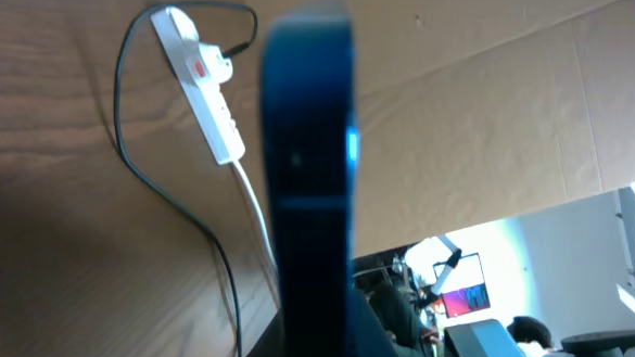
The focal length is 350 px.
Relative to the camera, the spot at pixel 21,324 sits at a depth of 21.3 cm.
Given the spot at pixel 218,187 and the spot at pixel 427,215, the farther one from the lens is the spot at pixel 427,215.
From where the picture was taken, the spot at pixel 238,20 is about 77.0 cm away.
The spot at pixel 83,216 sits 27.4 cm from the camera.
